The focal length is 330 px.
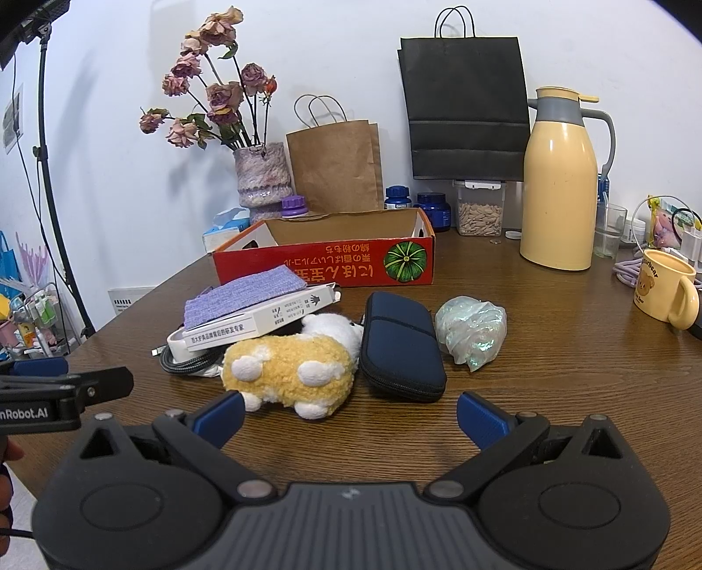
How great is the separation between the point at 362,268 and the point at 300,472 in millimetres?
303

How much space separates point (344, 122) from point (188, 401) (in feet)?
2.073

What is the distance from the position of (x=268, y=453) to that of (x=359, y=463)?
0.067 m

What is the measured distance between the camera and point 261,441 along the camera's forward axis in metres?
0.228

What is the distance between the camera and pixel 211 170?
0.806 metres

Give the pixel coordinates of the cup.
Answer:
(667,290)

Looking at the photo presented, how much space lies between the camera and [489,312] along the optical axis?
0.828 feet

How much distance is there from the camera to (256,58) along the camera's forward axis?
622 millimetres

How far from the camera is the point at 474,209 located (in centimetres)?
62.8

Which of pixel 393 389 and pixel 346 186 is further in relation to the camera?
pixel 346 186

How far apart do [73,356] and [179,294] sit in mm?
226

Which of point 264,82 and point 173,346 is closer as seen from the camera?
point 173,346

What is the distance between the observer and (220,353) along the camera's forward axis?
30.4 cm

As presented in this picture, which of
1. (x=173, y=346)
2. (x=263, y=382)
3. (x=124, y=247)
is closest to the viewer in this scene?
(x=263, y=382)

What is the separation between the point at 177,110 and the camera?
0.723 meters

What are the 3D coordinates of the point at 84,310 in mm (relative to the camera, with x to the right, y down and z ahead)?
(-797, -17, 727)

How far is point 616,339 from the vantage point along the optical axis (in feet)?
0.921

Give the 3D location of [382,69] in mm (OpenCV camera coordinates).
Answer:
(71, -577, 600)
